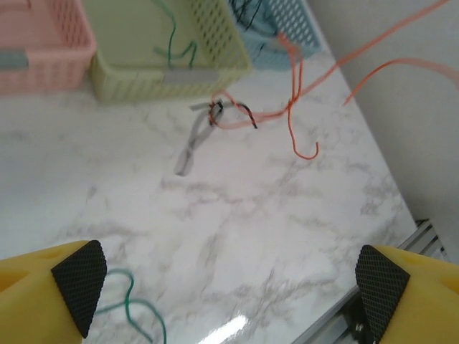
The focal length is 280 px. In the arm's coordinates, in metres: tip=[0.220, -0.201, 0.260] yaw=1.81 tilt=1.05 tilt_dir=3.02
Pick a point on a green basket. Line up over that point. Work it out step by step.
Green basket: at (128, 73)
Going straight down, the gripper lands at: (106, 284)
Error right in the picture ≈ -0.031 m (as if seen from straight overhead; perspective puts the point's pixel right of the landing spot)
Error up in the picture ≈ 0.202 m
Picture right, in the arm's axes = (cos(yaw), sin(yaw)) = (cos(1.81), sin(1.81)) = (-0.237, 0.972)
Picture up, in the arm's axes = (-sin(yaw), cos(yaw)) = (-0.972, -0.237)
Move = error right × picture right + error up × picture up = -0.031 × (-0.237, 0.972) + 0.202 × (-0.972, -0.237) = (-0.189, -0.078) m
Target = tip + move = (0.220, -0.201) + (-0.189, -0.078) = (0.031, -0.279) m
Length of the move = √((-0.189)² + (-0.078)²) = 0.204 m
Lined up to begin with (within 0.02 m)? 0.204 ≥ 0.02, so no
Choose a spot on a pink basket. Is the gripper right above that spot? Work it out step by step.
Pink basket: at (48, 32)
Going straight down, the gripper lands at: (106, 284)
Error right in the picture ≈ -0.125 m
Error up in the picture ≈ 0.285 m
Picture right, in the arm's axes = (cos(yaw), sin(yaw)) = (cos(1.81), sin(1.81)) = (-0.237, 0.972)
Picture up, in the arm's axes = (-sin(yaw), cos(yaw)) = (-0.972, -0.237)
Move = error right × picture right + error up × picture up = -0.125 × (-0.237, 0.972) + 0.285 × (-0.972, -0.237) = (-0.247, -0.189) m
Target = tip + move = (0.220, -0.201) + (-0.247, -0.189) = (-0.027, -0.390) m
Length of the move = √((-0.247)² + (-0.189)²) = 0.311 m
Lined up (within 0.02 m)? 0.311 ≥ 0.02, so no
